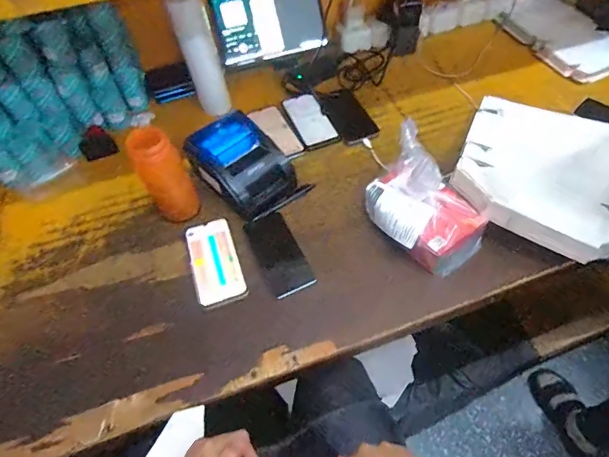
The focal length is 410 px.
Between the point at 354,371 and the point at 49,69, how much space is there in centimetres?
79.6

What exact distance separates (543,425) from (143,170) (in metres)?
1.295

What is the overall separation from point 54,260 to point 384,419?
612 mm

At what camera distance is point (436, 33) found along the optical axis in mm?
1062

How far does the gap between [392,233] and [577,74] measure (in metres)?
0.661

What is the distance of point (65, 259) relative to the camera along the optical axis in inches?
29.62

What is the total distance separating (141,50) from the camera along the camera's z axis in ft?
3.013

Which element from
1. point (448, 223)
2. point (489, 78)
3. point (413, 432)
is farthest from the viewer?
point (413, 432)

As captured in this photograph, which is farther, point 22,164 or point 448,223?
point 22,164

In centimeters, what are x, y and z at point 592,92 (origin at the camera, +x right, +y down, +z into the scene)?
(63.6, -30.0, 87.0)

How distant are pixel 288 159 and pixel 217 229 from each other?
0.180 meters

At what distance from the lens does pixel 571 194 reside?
2.214 ft

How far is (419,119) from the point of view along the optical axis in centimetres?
90.7

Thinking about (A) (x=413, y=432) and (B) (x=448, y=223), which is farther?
(A) (x=413, y=432)

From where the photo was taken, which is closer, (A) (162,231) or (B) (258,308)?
(B) (258,308)

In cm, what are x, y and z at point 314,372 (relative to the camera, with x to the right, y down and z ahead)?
(1.6, 21.8, 62.9)

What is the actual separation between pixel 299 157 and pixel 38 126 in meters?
0.526

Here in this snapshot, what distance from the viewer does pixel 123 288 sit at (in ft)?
2.343

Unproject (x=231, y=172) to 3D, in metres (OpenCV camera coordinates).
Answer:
(-0.128, -0.099, 0.747)

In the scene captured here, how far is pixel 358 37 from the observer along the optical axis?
102.4 centimetres

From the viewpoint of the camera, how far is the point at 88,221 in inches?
31.55

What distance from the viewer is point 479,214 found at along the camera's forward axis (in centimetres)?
64.0

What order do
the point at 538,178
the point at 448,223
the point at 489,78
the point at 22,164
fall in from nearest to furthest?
the point at 448,223 < the point at 538,178 < the point at 22,164 < the point at 489,78
